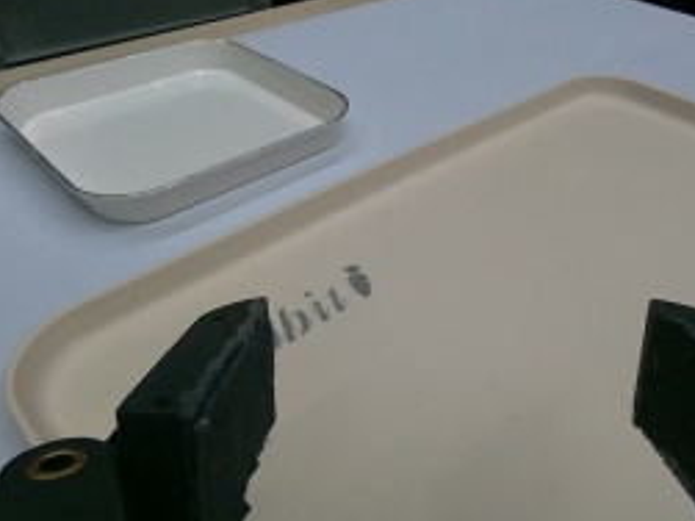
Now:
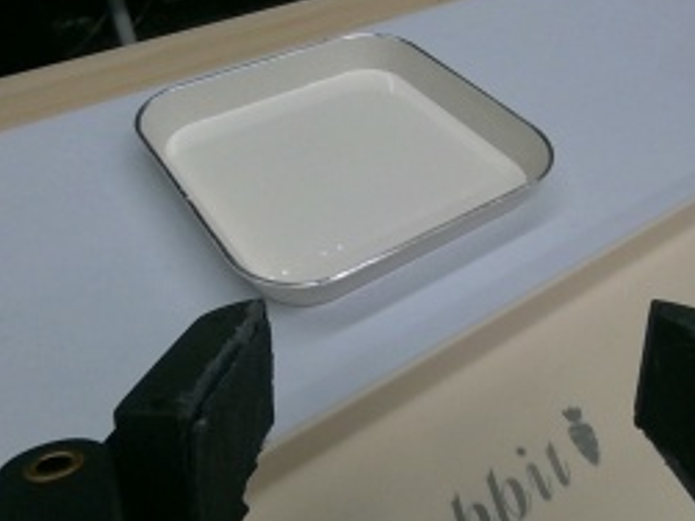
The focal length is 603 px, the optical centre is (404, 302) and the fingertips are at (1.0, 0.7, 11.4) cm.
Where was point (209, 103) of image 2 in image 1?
[61, 95]
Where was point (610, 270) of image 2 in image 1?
[391, 179]
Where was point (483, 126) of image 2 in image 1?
[295, 95]
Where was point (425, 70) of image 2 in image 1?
[249, 63]
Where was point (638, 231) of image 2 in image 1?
[412, 150]
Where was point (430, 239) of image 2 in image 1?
[245, 163]
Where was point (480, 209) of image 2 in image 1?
[287, 140]
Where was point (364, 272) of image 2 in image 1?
[186, 188]
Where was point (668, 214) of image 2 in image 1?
[438, 140]
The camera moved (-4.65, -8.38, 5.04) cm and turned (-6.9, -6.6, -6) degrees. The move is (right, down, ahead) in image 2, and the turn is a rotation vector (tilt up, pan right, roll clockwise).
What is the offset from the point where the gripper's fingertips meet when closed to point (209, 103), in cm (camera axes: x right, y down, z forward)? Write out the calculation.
Match in image 1: (61, 95)
Lens distortion: small
With the camera's turn undone = (61, 95) rotated by (6.9, 6.6, 6) degrees = (159, -8)
Disparity in y = -8 - 103 = -111 px
Pixels from centre = -8 - 302 = -310 px
Depth = (focal length · move down - pixels from centre · move ahead) / disparity = (603 · (-8.38) - (-310) · 5.04) / (-111) = (-5053.14 - (-1562.4)) / (-111) = -3490.74 / (-111) = 31.4 cm
Right of the camera = (x - centre x) · depth / focal length = (209 - 404) · 31.4 / 603 = -10.2 cm
Down from the camera = (y - centre y) · depth / focal length = (103 - 302) · 31.4 / 603 = -10.4 cm
Offset = (right, down, depth) - fingertips = (-10.2, -10.4, 31.4) - (1.0, 0.7, 11.4) = (-11.2, -11.1, 20.0) cm
Would closing now pinch that exact spot? no
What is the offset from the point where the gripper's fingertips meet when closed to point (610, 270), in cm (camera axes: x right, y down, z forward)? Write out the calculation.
Match in image 1: (391, 179)
Lens distortion: small
With the camera's turn undone = (391, 179) rotated by (6.9, 6.6, 6) degrees = (479, 103)
Disparity in y = 103 - 270 = -167 px
Pixels from centre = 103 - 302 = -199 px
Depth = (focal length · move down - pixels from centre · move ahead) / disparity = (603 · (-8.38) - (-199) · 5.04) / (-167) = (-5053.14 - (-1002.96)) / (-167) = -4050.18 / (-167) = 24.3 cm
Right of the camera = (x - centre x) · depth / focal length = (610 - 404) · 24.3 / 603 = 8.3 cm
Down from the camera = (y - centre y) · depth / focal length = (270 - 302) · 24.3 / 603 = -1.3 cm
Offset = (right, down, depth) - fingertips = (8.3, -1.3, 24.3) - (1.0, 0.7, 11.4) = (7.3, -2.0, 12.9) cm
Would closing now pinch that exact spot? no
